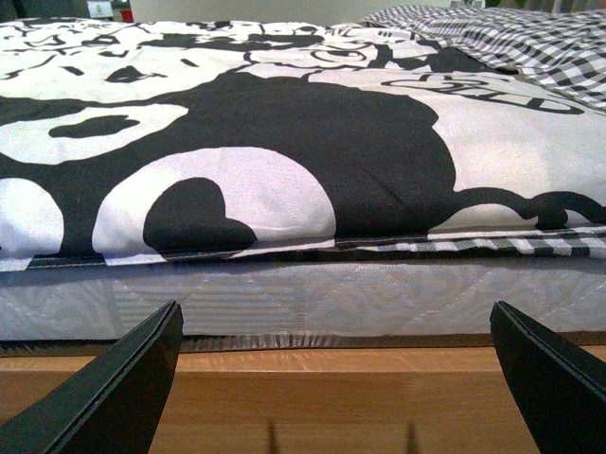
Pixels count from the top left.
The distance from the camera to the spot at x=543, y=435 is 81 mm.
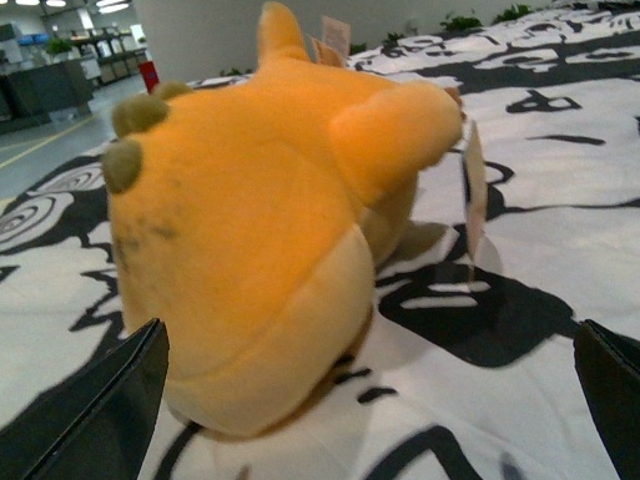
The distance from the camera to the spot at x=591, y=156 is 354 mm.
